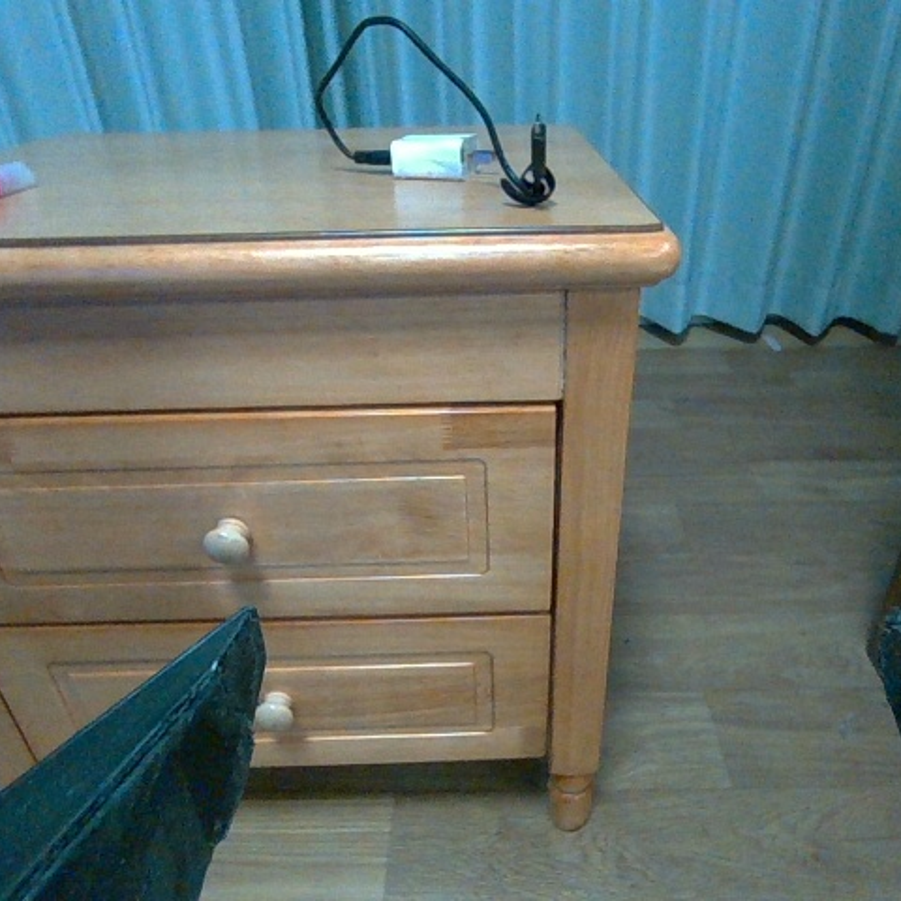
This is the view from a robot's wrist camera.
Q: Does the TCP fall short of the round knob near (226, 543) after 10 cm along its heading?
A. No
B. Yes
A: B.
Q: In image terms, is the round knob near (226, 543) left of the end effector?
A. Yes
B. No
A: A.
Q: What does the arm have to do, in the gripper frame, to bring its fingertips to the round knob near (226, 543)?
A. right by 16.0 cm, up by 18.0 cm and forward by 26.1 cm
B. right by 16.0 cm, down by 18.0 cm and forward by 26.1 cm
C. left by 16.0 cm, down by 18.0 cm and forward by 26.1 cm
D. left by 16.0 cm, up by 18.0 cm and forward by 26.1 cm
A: C.
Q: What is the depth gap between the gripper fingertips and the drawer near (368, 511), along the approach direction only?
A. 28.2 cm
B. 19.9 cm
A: A.
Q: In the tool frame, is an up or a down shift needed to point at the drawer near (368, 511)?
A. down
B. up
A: A.
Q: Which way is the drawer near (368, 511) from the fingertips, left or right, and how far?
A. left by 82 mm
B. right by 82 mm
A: A.
